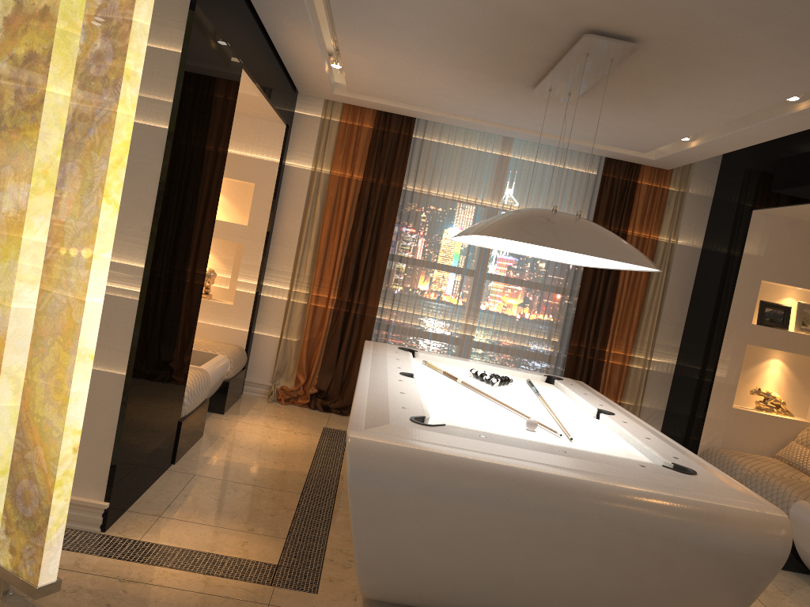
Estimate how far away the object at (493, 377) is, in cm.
446.5
